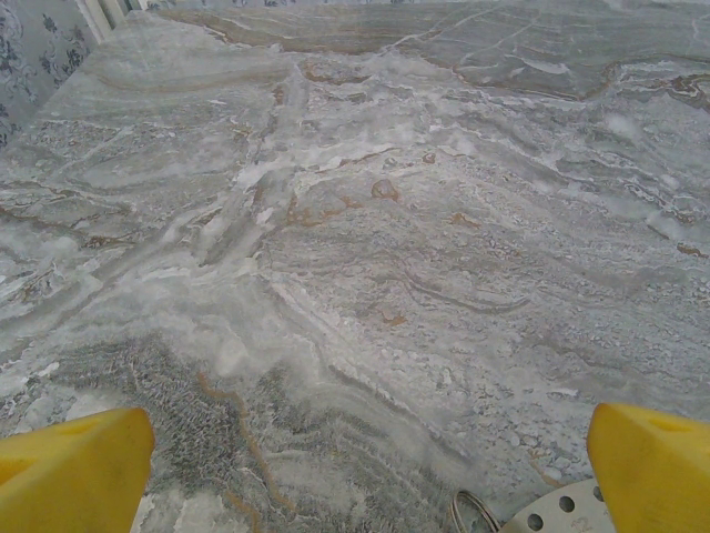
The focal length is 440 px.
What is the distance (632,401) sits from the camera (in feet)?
0.490

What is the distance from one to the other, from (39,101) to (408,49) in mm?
280

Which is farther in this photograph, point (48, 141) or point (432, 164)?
point (48, 141)

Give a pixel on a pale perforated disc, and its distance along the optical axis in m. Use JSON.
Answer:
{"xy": [561, 512], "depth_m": 0.131}

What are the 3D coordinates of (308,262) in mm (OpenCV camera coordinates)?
(-23, -2, 196)

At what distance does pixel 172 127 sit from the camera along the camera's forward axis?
267 millimetres

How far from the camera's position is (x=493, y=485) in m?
0.137

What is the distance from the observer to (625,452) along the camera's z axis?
81 millimetres

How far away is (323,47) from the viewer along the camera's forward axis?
0.316 m

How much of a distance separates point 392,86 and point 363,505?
0.787ft

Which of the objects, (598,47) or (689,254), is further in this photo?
(598,47)

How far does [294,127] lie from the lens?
258 mm

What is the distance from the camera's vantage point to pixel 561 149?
232 millimetres

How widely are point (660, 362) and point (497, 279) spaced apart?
6.5cm

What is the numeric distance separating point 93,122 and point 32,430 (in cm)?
19.9

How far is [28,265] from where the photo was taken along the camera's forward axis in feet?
0.674

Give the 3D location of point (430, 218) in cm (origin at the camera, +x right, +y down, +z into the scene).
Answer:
(3.4, -2.3, 20.7)

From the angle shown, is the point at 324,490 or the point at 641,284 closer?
the point at 324,490
